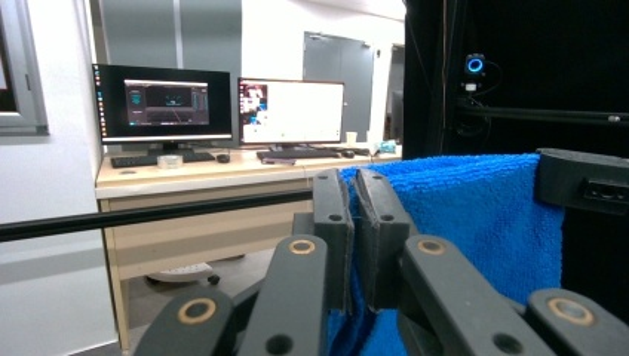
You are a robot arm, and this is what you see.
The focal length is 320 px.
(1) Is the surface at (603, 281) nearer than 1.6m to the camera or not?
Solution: Yes.
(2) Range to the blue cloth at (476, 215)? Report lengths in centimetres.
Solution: About 14.9cm.
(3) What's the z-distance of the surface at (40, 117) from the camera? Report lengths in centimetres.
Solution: Close to 100.3cm.
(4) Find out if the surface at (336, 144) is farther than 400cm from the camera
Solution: No.
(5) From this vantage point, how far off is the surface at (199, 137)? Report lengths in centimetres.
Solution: The camera is 166.0cm from the surface at (199, 137).
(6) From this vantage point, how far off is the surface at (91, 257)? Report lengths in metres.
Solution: About 1.178m from the camera.
